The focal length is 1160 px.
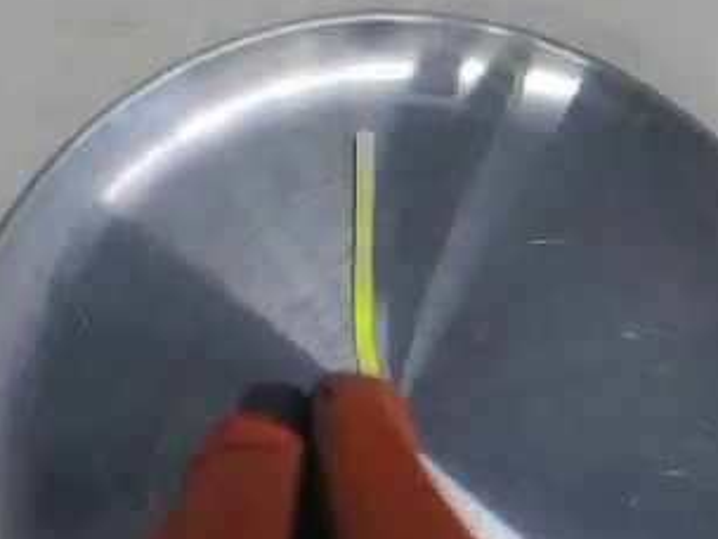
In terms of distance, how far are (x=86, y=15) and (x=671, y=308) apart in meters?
0.209

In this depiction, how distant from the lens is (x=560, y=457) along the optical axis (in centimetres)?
33.2

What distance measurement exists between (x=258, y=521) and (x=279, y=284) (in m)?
0.259

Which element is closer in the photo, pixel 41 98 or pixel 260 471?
pixel 260 471

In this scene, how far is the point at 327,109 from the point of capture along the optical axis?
1.178 feet

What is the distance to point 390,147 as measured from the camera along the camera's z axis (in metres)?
0.357

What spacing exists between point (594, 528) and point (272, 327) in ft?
0.341

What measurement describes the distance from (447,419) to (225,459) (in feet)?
0.794

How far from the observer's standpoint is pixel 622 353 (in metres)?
0.340

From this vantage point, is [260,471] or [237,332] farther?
[237,332]

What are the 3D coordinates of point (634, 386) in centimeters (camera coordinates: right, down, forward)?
(7.7, 3.2, 33.7)

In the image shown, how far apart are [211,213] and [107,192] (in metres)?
0.032

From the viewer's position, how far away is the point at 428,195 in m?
0.354

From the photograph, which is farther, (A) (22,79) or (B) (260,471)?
(A) (22,79)

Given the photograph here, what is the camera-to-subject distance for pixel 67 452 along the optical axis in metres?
0.331

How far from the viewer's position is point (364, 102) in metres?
0.359

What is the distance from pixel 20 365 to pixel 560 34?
198mm

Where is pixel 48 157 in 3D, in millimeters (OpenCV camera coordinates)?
(-99, -36, 366)

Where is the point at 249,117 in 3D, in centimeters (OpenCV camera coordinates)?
(-3.4, -4.7, 35.7)

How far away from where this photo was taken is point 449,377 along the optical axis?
0.339 meters

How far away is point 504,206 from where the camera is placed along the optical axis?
35.3cm
